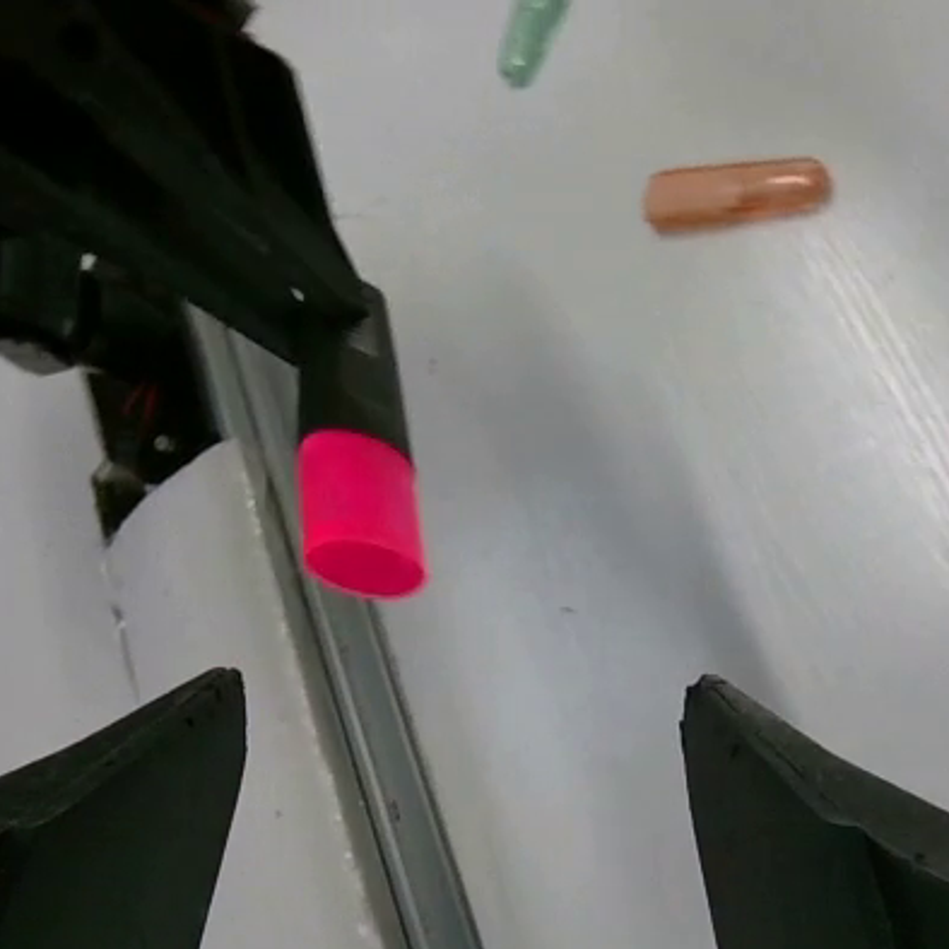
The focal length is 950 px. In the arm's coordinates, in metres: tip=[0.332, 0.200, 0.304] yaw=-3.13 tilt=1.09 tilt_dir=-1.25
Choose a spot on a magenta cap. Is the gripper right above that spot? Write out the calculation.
Magenta cap: pixel (362, 531)
Going straight down, the gripper lands at: (838, 695)
Error right in the image: about -0.039 m
Error up in the image: about 0.032 m
Image right, in the arm's axes = (cos(yaw), sin(yaw)) = (cos(-3.13), sin(-3.13)) = (-1.000, -0.012)
Image up, in the arm's axes = (-sin(yaw), cos(yaw)) = (0.012, -1.000)
Move = error right * image right + error up * image up = -0.039 * (-1.000, -0.012) + 0.032 * (0.012, -1.000) = (0.039, -0.032) m
Goal = tip + move = (0.332, 0.200) + (0.039, -0.032) = (0.371, 0.168) m
Distance to move = sqrt(0.039^2 + (-0.032)^2) = 0.050 m
Lined up (within 0.02 m)? 0.050 >= 0.02, so no
